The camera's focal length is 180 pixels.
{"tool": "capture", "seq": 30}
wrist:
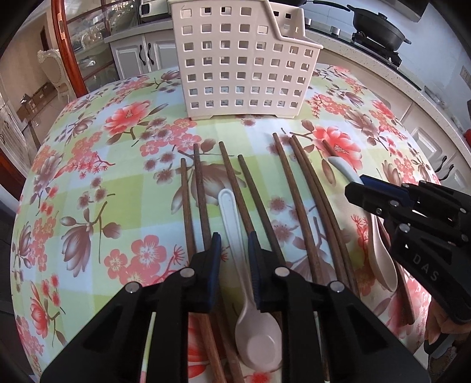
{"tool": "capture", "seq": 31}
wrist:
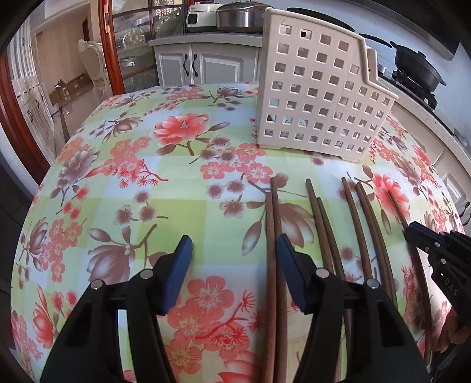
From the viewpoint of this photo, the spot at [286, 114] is 15.5 centimeters away.
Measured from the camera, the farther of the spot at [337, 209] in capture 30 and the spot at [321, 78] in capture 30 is the spot at [321, 78] in capture 30.
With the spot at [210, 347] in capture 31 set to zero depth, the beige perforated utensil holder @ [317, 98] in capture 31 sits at 4.9 centimeters.
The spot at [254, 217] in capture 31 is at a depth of 14.3 centimeters.
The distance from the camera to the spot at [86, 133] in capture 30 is 19.4 centimeters.
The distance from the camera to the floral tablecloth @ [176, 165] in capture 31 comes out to 17.5 centimeters.
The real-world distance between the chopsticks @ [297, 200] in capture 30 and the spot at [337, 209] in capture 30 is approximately 4.3 centimeters.
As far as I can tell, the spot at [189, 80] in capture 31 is 78.6 centimeters from the camera.
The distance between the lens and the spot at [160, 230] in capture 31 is 13.3 centimeters.
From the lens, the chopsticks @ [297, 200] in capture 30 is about 14.8 centimeters away.
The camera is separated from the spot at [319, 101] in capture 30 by 24.4 centimeters.
